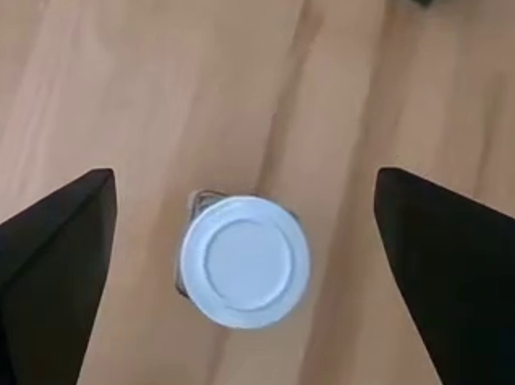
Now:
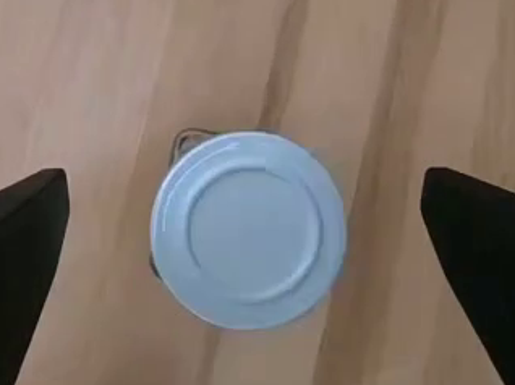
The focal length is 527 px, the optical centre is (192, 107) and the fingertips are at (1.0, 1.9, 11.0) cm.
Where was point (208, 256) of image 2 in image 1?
[218, 277]
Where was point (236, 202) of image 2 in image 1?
[239, 243]
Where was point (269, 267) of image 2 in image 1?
[259, 285]
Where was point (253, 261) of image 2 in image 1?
[249, 281]
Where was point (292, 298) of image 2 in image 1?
[276, 306]
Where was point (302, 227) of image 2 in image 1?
[281, 259]
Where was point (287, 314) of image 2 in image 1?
[273, 318]
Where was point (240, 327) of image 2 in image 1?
[241, 326]
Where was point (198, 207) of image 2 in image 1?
[212, 245]
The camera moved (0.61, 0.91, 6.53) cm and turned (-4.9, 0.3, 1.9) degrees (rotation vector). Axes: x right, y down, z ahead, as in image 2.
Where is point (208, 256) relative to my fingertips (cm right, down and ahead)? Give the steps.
Match in image 1: (218, 277)
Lens distortion: small
Without the rotation = (218, 277) rotated by (4.9, -0.3, -1.9) degrees = (219, 228)
Disparity in y = 228 - 256 = -28 px
Pixels from centre = 228 - 107 = 121 px
Depth = (focal length * move down - pixels from centre * move ahead) / disparity = (527 * 0.91 - 121 * 6.53) / (-28) = (479.57 - 790.13) / (-28) = -310.56 / (-28) = 11.1 cm
Right of the camera = (x - centre x) * depth / focal length = (208 - 192) * 11.1 / 527 = 0.3 cm
Down from the camera = (y - centre y) * depth / focal length = (256 - 107) * 11.1 / 527 = 3.1 cm
Offset = (right, down, depth) - fingertips = (0.3, 3.1, 11.1) - (1.0, 1.9, 11.0) = (-0.7, 1.2, 0.1) cm
If I closed now, would that point be between the fingertips? maybe
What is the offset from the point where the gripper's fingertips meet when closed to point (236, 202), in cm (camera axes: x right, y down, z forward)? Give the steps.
Match in image 1: (239, 243)
Lens distortion: small
Without the rotation = (239, 243) rotated by (4.9, -0.3, -1.9) degrees = (239, 194)
Disparity in y = 194 - 202 = -8 px, too small to triangulate
Depth ~ 11.6 cm
Right of the camera = (x - centre x) * depth / focal length = (236 - 192) * 11.6 / 527 = 1.0 cm
Down from the camera = (y - centre y) * depth / focal length = (202 - 107) * 11.6 / 527 = 2.1 cm
Offset = (right, down, depth) - fingertips = (1.0, 2.1, 11.6) - (1.0, 1.9, 11.0) = (0.0, 0.2, 0.6) cm
If I closed now, would that point be between the fingertips? maybe
